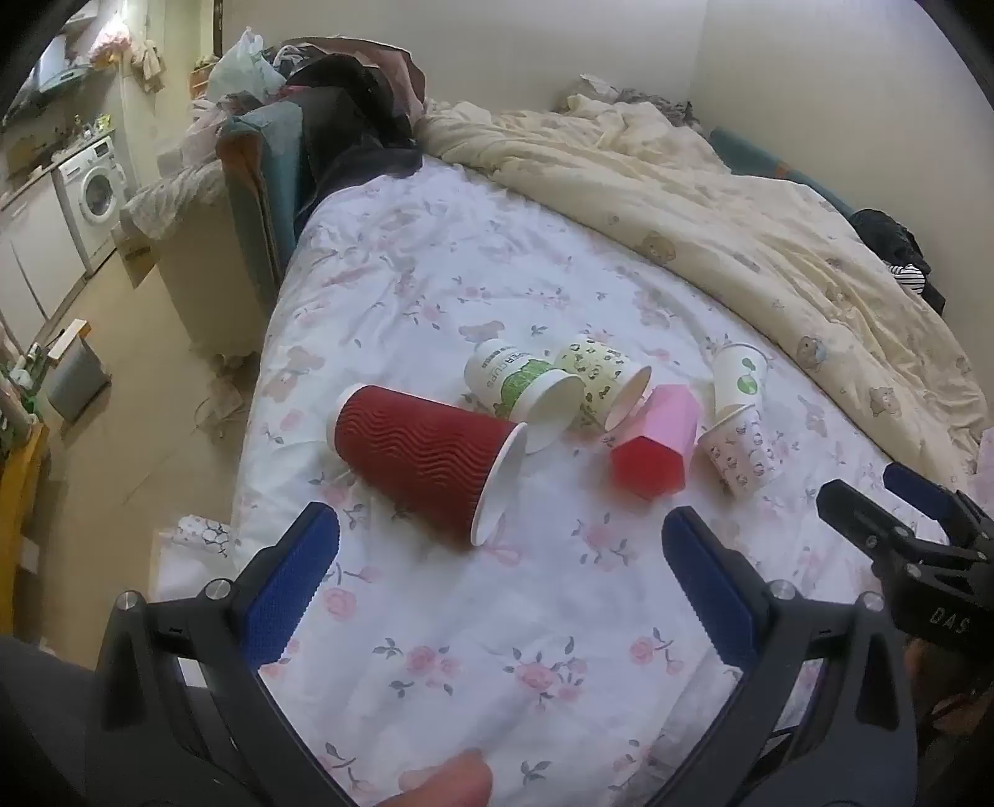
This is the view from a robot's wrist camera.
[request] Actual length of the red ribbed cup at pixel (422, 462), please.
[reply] I'd guess 14.1 centimeters.
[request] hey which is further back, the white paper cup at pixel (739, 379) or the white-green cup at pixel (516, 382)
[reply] The white paper cup sits farther back.
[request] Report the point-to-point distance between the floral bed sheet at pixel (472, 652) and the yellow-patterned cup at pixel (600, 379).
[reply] My estimate is 23.1 centimeters.
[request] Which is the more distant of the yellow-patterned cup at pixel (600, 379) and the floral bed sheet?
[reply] Farther: the yellow-patterned cup
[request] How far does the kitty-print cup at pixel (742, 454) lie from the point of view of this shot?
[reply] Roughly 28.3 centimeters.
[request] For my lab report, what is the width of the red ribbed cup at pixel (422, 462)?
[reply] Just about 7.3 centimeters.
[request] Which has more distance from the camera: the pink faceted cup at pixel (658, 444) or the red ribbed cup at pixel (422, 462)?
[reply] The pink faceted cup is the farther one.
